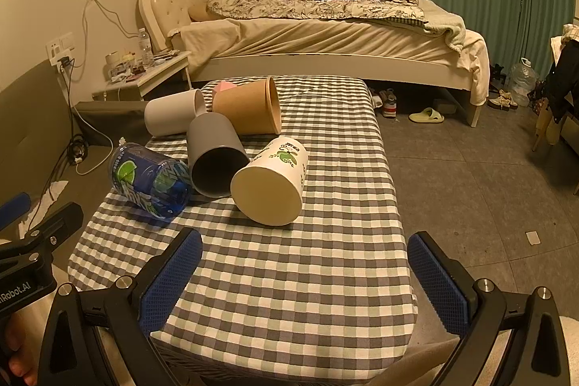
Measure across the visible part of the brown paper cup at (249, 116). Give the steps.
Physical span ≈ 7.5 cm
Edge pixels: (240, 85), (254, 134)
Span in the image = √((254 − 240)² + (134 − 85)²) = 51 px
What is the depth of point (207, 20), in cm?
142.0
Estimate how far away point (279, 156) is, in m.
0.235
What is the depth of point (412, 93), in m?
1.590
